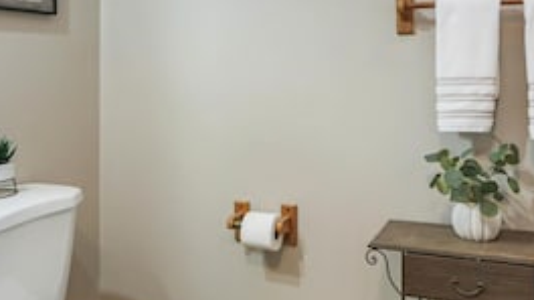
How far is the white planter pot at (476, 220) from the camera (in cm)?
154.6
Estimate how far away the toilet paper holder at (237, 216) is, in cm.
190.4
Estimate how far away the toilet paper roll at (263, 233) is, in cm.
183.9
